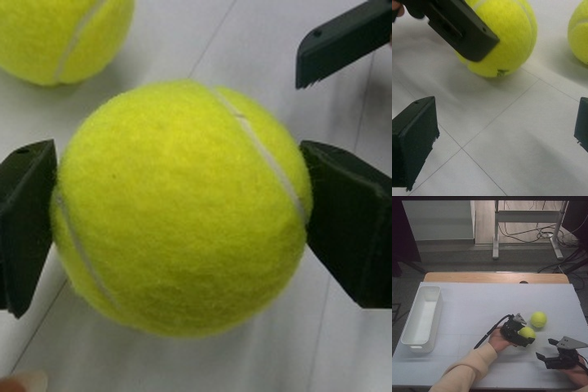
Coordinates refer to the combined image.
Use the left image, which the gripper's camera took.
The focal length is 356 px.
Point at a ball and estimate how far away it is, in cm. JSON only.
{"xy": [178, 206], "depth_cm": 7.3}
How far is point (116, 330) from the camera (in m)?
0.118
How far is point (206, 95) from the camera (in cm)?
8.5
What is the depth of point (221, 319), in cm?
8.2
